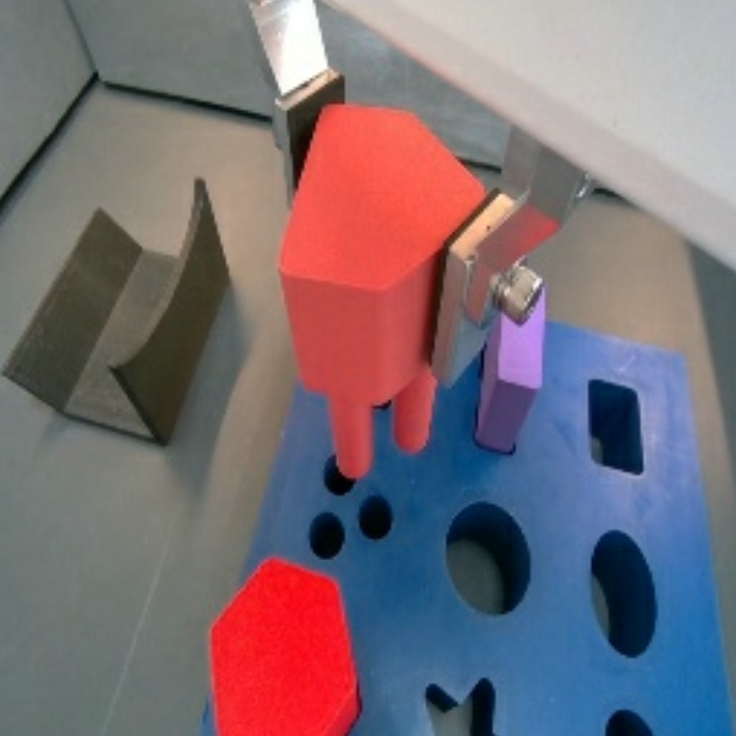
Measured from the camera, the spot at pixel x=436, y=215 is 0.12 metres away.
From the spot at pixel x=436, y=297 to the spot at pixel x=224, y=123 it is 0.40 metres.
The spot at pixel x=276, y=667 has a depth from the camera of 0.12 metres.
Between the spot at pixel x=438, y=340 and the spot at pixel x=224, y=123, the object deeper in the scene is the spot at pixel x=224, y=123.
